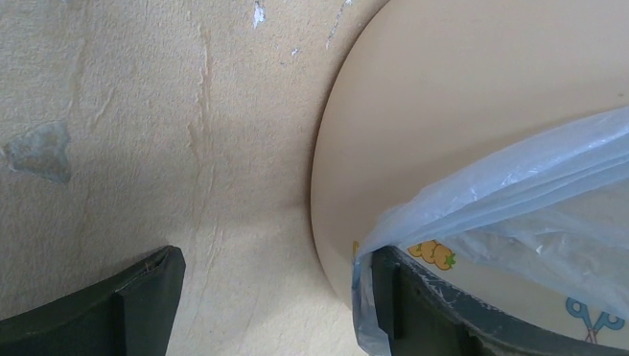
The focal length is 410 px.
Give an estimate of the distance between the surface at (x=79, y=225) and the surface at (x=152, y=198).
approx 2.4 centimeters
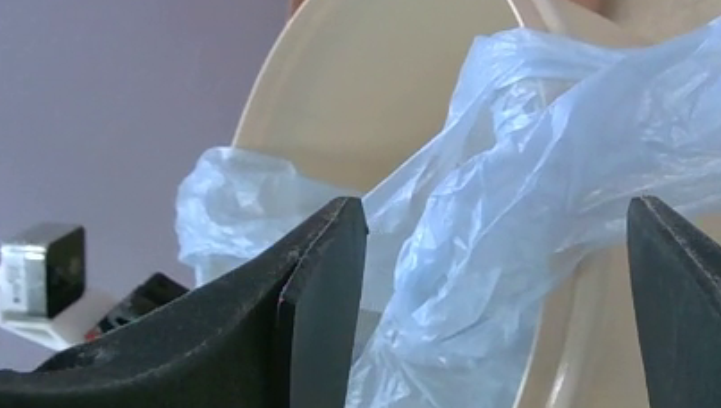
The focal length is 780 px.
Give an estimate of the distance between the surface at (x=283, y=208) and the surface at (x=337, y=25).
approx 8.7 centimeters
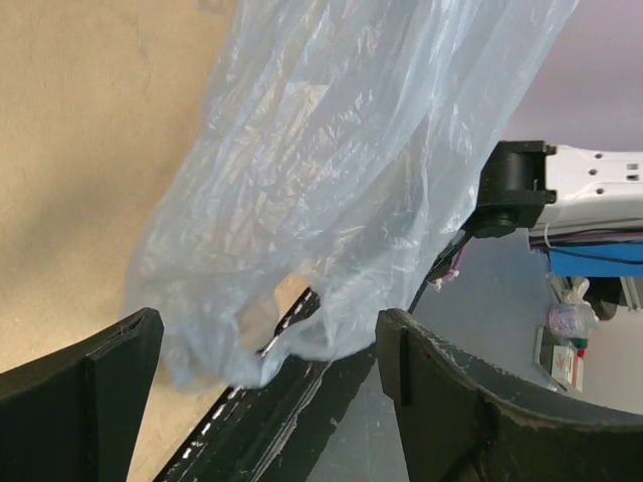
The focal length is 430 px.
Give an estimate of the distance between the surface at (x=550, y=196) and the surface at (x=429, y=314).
approx 20.2 centimeters
